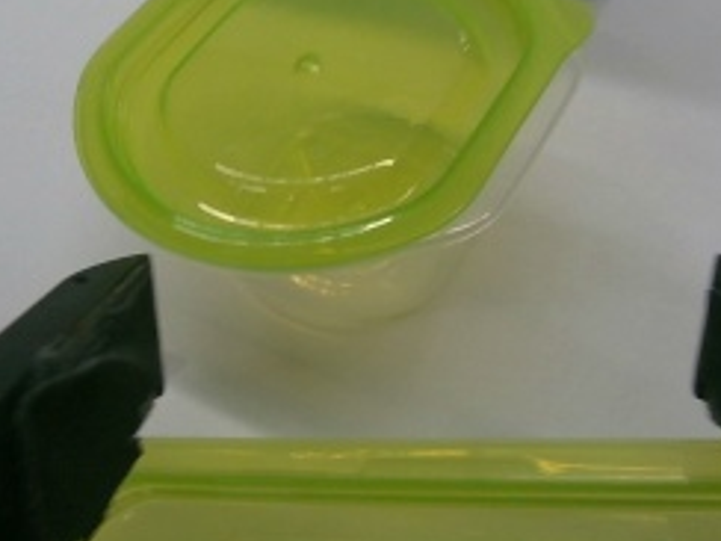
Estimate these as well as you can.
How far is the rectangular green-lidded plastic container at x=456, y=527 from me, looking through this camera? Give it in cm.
13.6

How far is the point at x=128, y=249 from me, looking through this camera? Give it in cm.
20.4

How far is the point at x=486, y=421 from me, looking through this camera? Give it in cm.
15.6

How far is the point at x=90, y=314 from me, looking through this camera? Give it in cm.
7.6

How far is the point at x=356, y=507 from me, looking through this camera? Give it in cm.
14.4

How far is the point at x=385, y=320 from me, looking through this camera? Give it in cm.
17.4

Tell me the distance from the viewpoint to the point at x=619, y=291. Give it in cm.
16.6

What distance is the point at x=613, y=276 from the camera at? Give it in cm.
16.8

